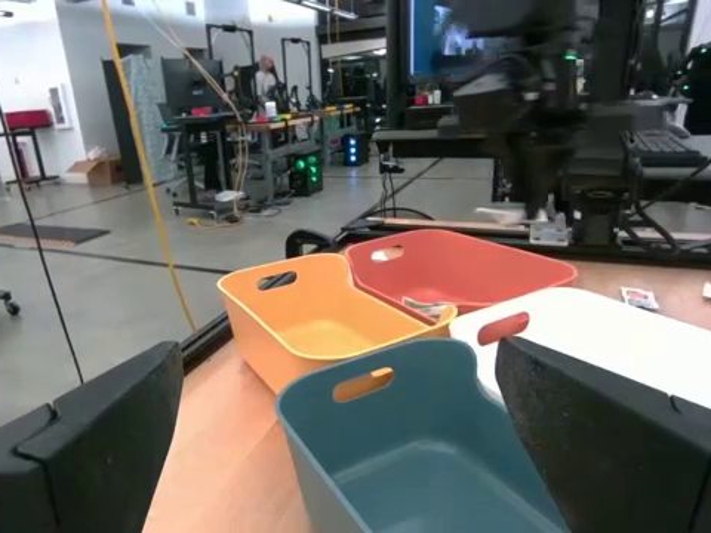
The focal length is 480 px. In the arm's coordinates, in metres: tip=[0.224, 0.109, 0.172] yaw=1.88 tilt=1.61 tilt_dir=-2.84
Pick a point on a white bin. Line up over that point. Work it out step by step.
White bin: at (658, 348)
Where the gripper would land: below the image
Error right in the image ≈ 0.222 m
Error up in the image ≈ 0.182 m
Image right, in the arm's axes = (cos(yaw), sin(yaw)) = (cos(1.88), sin(1.88)) = (-0.304, 0.953)
Image up, in the arm's axes = (-sin(yaw), cos(yaw)) = (-0.953, -0.304)
Move = error right × image right + error up × image up = 0.222 × (-0.304, 0.953) + 0.182 × (-0.953, -0.304) = (-0.241, 0.156) m
Target = tip + move = (0.224, 0.109) + (-0.241, 0.156) = (-0.017, 0.265) m
Distance to move = √((-0.241)² + 0.156²) = 0.287 m
Lined up already (within 0.02 m)? 0.287 ≥ 0.02, so no
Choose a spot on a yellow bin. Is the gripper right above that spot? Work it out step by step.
Yellow bin: at (317, 314)
Where the gripper would land: below the image
Error right in the image ≈ 0.006 m
Error up in the image ≈ 0.406 m
Image right, in the arm's axes = (cos(yaw), sin(yaw)) = (cos(1.88), sin(1.88)) = (-0.304, 0.953)
Image up, in the arm's axes = (-sin(yaw), cos(yaw)) = (-0.953, -0.304)
Move = error right × image right + error up × image up = 0.006 × (-0.304, 0.953) + 0.406 × (-0.953, -0.304) = (-0.389, -0.118) m
Target = tip + move = (0.224, 0.109) + (-0.389, -0.118) = (-0.165, -0.009) m
Distance to move = √((-0.389)² + (-0.118)²) = 0.407 m
Lined up (within 0.02 m)? 0.407 ≥ 0.02, so no
